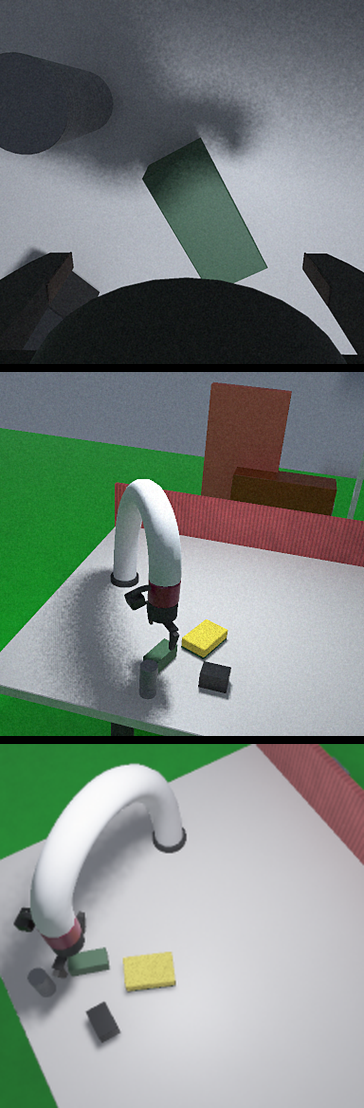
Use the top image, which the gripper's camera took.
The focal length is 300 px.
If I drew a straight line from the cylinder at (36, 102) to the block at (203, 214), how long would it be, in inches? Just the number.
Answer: 4
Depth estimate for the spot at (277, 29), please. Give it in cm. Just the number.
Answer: 19
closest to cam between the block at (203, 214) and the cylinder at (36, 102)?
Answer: cylinder
